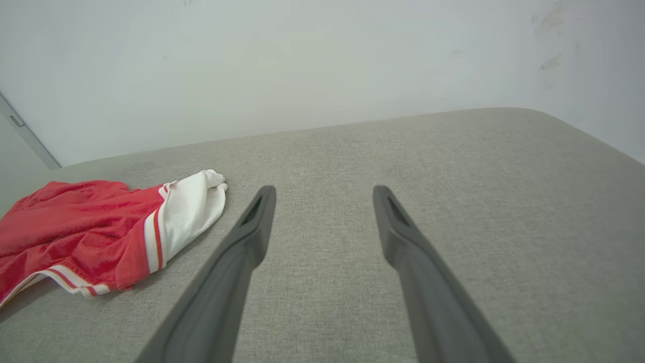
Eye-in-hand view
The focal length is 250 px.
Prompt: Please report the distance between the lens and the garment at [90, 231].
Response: Roughly 240mm from the viewpoint.

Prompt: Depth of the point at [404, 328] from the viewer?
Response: 160mm.

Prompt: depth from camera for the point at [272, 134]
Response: That's 459mm.

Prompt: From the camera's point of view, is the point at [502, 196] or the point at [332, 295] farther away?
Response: The point at [502, 196] lies farther out.

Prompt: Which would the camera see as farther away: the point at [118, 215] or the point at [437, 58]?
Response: The point at [437, 58] is farther.

